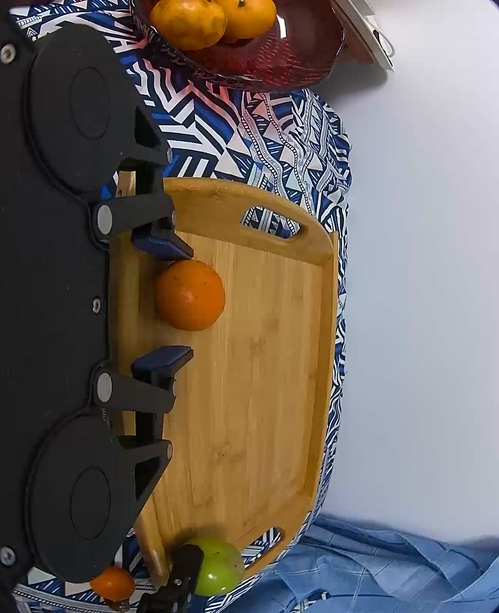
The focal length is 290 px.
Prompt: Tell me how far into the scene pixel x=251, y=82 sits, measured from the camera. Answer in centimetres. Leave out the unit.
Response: 18.4

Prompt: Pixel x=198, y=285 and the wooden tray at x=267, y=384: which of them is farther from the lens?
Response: wooden tray at x=267, y=384

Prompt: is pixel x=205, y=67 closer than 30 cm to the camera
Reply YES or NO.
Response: YES

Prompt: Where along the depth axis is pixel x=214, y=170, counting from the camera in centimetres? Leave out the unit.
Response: 20.8

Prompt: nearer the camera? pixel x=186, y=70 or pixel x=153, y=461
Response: pixel x=153, y=461

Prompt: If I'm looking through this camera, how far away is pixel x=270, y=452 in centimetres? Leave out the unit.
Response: 26.3

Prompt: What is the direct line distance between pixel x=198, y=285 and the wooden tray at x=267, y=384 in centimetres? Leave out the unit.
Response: 14.0

